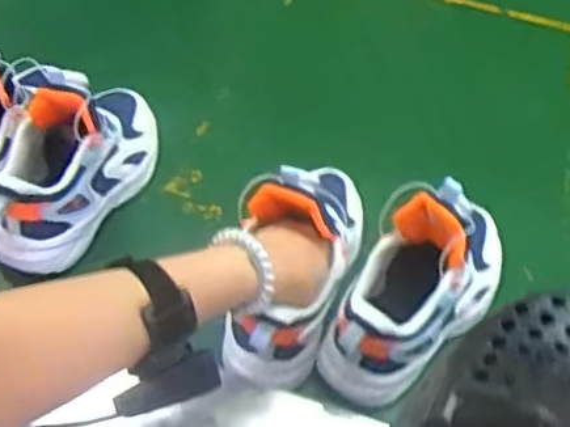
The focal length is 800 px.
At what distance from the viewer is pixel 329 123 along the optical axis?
106.1 cm

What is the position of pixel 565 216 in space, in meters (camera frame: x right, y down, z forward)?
(0.355, 0.004, 1.026)

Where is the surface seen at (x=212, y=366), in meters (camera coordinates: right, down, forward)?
(-0.049, 0.103, 0.538)

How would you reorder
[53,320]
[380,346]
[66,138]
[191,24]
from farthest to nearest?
[191,24] → [66,138] → [380,346] → [53,320]

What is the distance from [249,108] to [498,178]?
1.097ft

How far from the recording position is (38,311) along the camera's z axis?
455 millimetres

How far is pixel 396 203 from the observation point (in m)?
0.619

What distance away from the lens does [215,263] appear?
53.0 centimetres

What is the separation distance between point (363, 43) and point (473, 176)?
223 mm

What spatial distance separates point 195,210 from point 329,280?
202 millimetres

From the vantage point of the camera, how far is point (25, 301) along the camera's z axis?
45.4 cm

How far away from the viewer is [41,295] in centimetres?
46.0

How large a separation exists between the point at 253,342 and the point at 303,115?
0.538 m

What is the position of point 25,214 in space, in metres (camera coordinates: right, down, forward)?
(-0.209, 0.001, 0.638)

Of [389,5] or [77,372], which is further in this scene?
[389,5]

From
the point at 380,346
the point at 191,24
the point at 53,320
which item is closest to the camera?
the point at 53,320

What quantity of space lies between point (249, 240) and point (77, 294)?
0.421 feet

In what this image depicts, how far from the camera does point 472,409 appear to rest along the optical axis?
1.248 ft

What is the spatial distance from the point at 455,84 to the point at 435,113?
4.4cm

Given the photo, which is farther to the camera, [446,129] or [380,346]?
[446,129]

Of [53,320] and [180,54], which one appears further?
[180,54]

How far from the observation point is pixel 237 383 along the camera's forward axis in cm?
61.2

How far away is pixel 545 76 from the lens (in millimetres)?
1019
